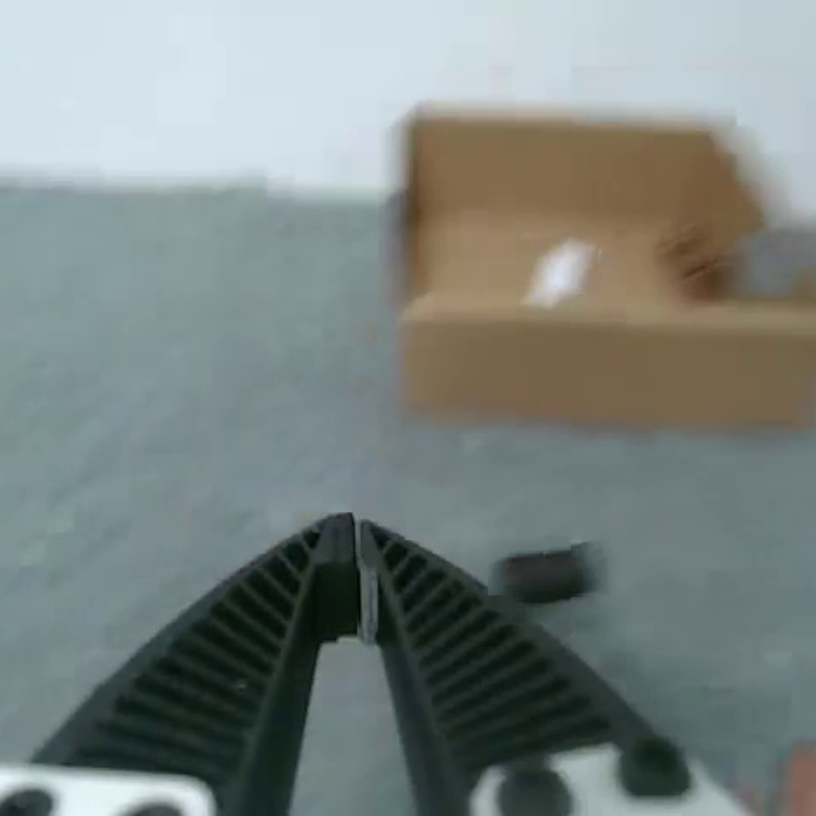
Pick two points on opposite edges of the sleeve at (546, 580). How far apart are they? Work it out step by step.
True span ≈ 1.8 cm
Edges: (541, 551), (550, 602)
Span in the image = √((550 − 541)² + (602 − 551)²) = 52 px
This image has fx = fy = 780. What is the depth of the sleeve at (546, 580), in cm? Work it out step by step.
Depth = focal length × true span ÷ span in the image = 780 × 1.8 ÷ 52 = 27.0 cm
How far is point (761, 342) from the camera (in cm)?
31.7
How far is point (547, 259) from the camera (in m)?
0.438
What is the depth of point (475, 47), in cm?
44.0
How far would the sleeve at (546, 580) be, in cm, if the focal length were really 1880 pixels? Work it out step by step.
Depth = focal length × true span ÷ span in the image = 1880 × 1.8 ÷ 52 = 65.1 cm
